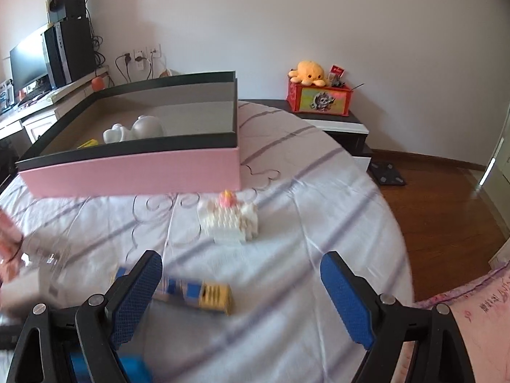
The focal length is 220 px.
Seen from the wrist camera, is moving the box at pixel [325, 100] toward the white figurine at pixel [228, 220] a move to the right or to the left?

left

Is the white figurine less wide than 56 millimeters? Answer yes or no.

yes

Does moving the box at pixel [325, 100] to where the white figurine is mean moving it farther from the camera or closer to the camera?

closer

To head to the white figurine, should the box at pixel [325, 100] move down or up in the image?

down

